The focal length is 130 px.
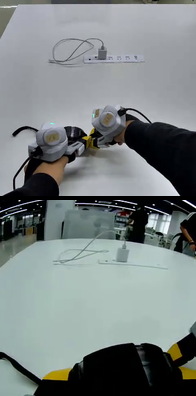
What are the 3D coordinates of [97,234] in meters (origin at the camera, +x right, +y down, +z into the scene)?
(-0.032, -0.554, 1.032)

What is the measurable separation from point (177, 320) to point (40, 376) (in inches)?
10.50

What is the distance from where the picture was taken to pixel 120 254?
45.9 centimetres

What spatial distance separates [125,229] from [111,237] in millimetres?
2024

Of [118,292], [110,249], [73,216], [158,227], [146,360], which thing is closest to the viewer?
[146,360]

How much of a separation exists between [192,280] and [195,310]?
25.2 cm

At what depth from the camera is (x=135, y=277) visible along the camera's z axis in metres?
0.376

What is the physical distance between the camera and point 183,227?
1.074m

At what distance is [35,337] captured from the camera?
0.182 m

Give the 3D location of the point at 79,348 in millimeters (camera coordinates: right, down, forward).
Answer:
(-29, 70, 172)

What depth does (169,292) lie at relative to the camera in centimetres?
32.0

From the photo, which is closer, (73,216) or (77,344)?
(77,344)

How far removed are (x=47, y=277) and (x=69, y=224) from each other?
2.766ft

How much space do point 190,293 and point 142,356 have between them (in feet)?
1.261

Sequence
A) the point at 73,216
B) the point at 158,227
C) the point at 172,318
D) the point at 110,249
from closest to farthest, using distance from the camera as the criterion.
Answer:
the point at 172,318 → the point at 110,249 → the point at 73,216 → the point at 158,227

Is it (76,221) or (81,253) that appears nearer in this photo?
(81,253)

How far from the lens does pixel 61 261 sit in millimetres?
459

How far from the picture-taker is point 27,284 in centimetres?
31.8

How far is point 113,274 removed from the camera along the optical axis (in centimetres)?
38.2

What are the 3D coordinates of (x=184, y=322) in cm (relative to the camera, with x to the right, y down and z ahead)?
(18.1, 4.9, 22.0)

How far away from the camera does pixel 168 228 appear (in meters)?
4.849

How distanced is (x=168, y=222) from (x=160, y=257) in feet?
20.180
